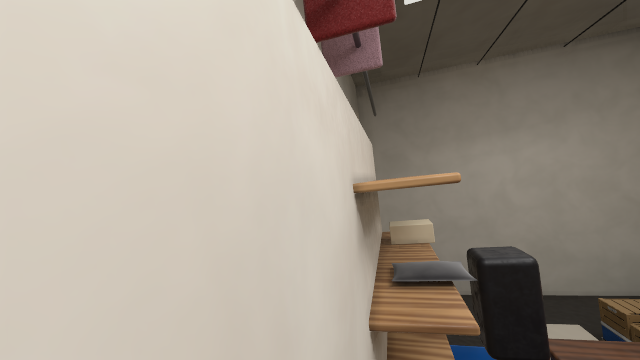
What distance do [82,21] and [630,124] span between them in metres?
4.659

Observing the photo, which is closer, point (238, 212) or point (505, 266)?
point (238, 212)

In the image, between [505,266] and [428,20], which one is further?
[428,20]

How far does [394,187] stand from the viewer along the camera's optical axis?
0.746 metres

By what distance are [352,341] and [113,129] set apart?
565 mm

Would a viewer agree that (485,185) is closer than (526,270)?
No

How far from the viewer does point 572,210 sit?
10.098 feet

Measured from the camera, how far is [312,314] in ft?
1.045

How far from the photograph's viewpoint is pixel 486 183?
3.319 meters

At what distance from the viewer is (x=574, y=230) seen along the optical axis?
3074 mm

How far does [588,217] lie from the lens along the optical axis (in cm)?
303.7

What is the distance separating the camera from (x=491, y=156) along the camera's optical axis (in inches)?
129.98

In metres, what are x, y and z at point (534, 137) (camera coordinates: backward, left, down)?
(-3.175, -2.671, -0.529)

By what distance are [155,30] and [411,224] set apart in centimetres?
164.9

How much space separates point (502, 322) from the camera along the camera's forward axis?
1204 mm

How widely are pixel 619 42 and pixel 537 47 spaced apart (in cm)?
81.0

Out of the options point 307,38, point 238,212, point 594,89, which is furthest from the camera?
point 594,89

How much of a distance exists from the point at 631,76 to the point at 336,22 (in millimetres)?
3994

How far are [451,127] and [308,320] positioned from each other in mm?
3697

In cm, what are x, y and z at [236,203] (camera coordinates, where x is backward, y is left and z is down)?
(-19.1, 6.3, 1.8)

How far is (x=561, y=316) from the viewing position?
2.696m

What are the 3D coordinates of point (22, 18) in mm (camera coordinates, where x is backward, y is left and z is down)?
(-86, 100, -54)

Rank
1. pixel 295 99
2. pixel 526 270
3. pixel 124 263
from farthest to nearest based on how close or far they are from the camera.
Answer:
pixel 526 270
pixel 295 99
pixel 124 263
